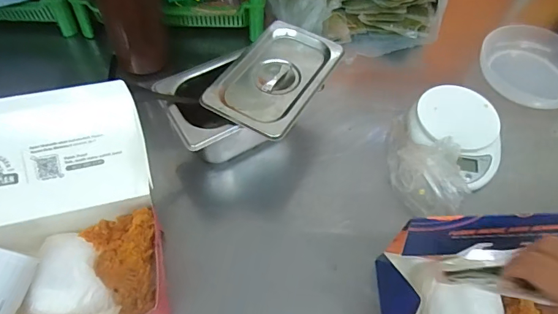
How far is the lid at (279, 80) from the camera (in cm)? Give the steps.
Edges: (306, 30), (236, 124)
Physical size ≈ 14.0 cm
Apparent size = √((306 - 236)² + (124 - 30)²) = 117 px
Focal length ≈ 430 px
Distance from the camera = focal length × physical size / apparent size = 430 × 14.0 / 117 = 51.5 cm
